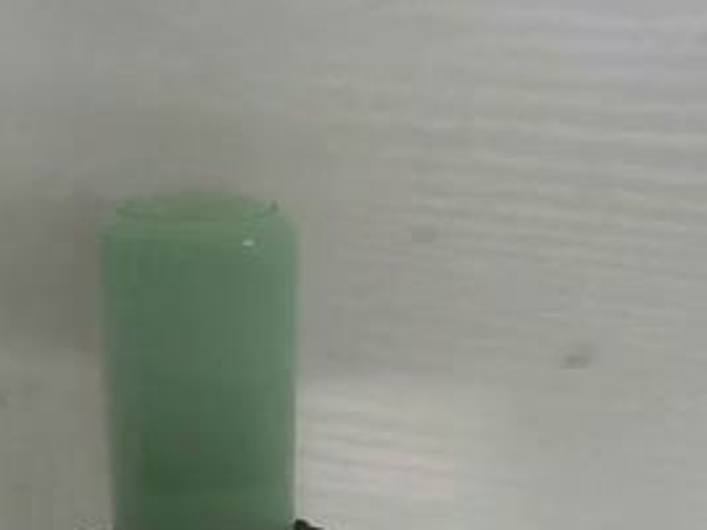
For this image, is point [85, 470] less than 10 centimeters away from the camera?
No.

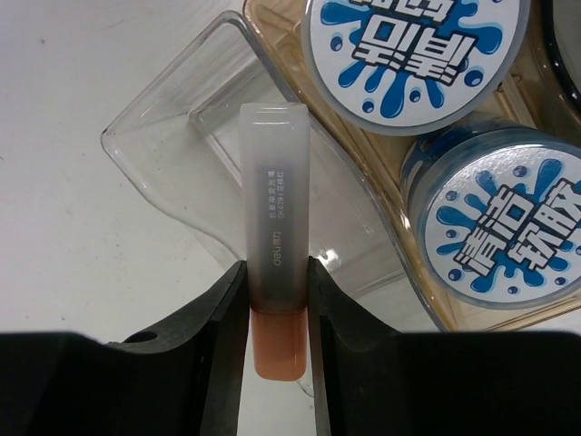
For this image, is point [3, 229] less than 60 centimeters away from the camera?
Yes.

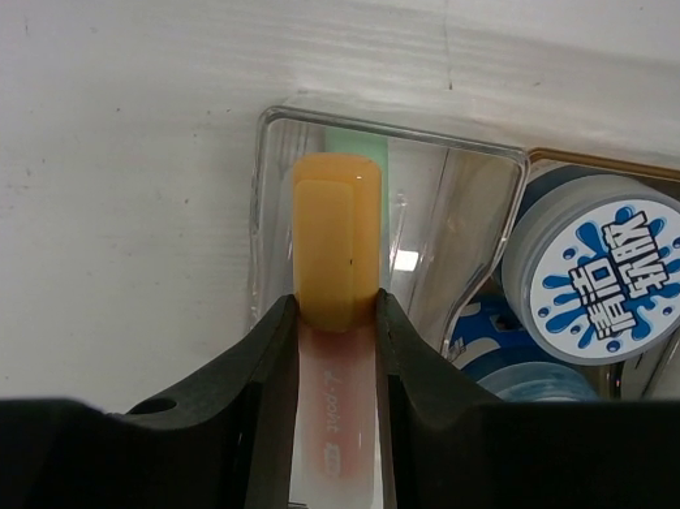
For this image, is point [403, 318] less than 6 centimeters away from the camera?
No.

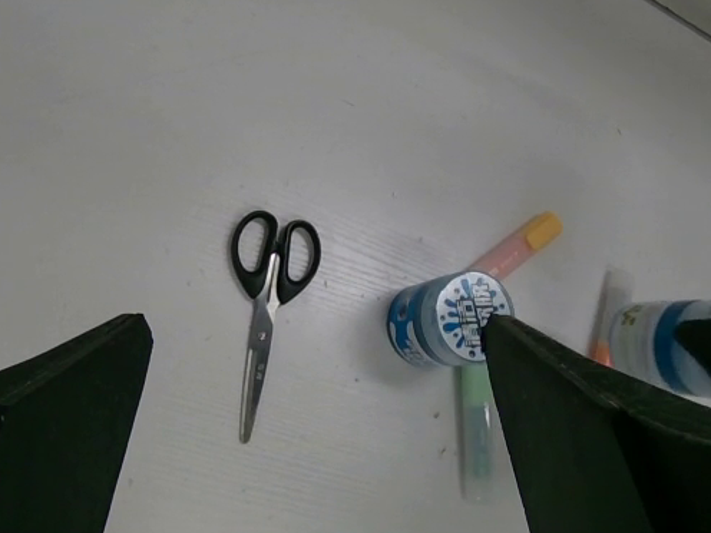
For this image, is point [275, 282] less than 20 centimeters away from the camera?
No.

